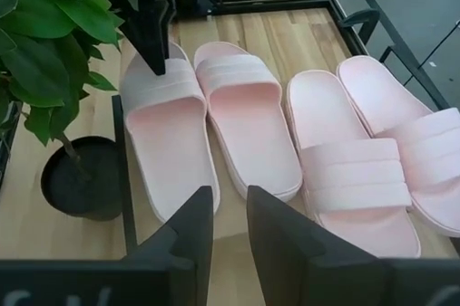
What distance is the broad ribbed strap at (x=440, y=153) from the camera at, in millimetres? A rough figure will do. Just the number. 308
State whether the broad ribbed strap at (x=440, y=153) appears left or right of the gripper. right
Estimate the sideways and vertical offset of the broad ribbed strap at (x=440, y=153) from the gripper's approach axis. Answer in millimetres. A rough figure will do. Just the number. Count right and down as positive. (238, 61)
